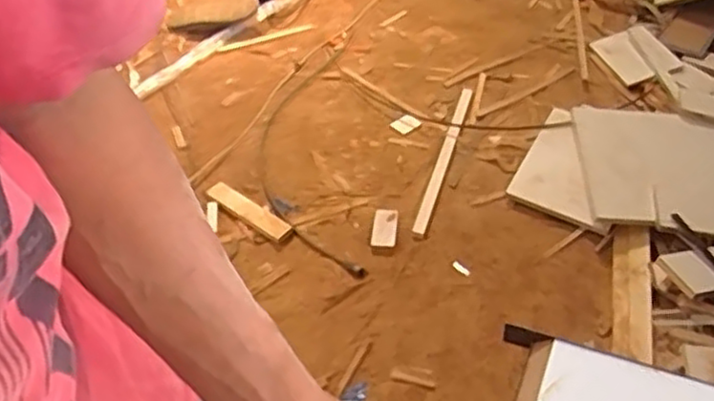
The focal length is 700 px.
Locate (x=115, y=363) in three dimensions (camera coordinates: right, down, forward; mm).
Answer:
(-153, 104, 456)

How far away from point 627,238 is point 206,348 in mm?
1289

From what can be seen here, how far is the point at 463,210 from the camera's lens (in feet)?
5.09

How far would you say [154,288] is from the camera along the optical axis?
0.36m

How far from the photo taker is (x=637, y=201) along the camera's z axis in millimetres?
1437

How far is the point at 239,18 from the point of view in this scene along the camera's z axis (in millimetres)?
2020

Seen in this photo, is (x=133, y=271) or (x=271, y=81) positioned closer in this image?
(x=133, y=271)

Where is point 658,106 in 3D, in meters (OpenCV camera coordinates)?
(0.767, -0.239, 1.738)

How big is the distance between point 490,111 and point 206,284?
1530 millimetres

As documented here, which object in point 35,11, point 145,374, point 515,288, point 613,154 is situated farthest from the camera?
point 613,154

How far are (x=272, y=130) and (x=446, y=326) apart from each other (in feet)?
2.27

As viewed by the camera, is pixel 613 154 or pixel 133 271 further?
pixel 613 154

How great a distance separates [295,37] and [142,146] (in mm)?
1660

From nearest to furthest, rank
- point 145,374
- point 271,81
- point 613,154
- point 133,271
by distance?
point 133,271
point 145,374
point 613,154
point 271,81

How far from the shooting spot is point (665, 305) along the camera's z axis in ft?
4.44

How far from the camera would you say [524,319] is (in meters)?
1.32

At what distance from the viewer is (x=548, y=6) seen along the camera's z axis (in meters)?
2.04

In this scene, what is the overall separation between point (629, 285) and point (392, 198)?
0.55 m

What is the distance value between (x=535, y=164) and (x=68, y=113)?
134.8 cm

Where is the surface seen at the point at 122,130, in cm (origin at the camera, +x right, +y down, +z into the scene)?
(-11.6, -3.5, 36.1)

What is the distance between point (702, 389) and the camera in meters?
0.41

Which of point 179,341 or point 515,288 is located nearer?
point 179,341

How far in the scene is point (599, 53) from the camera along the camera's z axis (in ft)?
6.33
